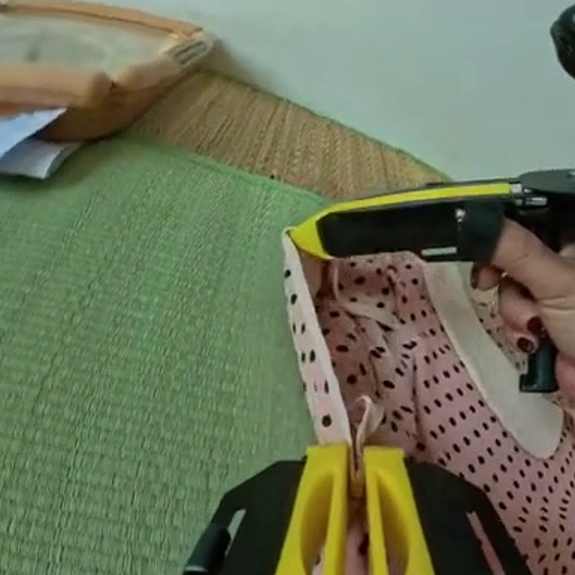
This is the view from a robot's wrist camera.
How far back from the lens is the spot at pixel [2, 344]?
0.239 m
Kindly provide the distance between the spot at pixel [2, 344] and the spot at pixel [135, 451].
0.114 m
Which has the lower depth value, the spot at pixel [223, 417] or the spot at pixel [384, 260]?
The spot at pixel [223, 417]
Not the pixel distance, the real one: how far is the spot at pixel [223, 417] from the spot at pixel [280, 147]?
0.433 m
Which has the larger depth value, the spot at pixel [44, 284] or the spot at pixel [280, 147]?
The spot at pixel [280, 147]
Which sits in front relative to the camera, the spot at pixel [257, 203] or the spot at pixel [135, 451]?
The spot at pixel [135, 451]
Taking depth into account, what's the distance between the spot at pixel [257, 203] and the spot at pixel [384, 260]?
0.144 m
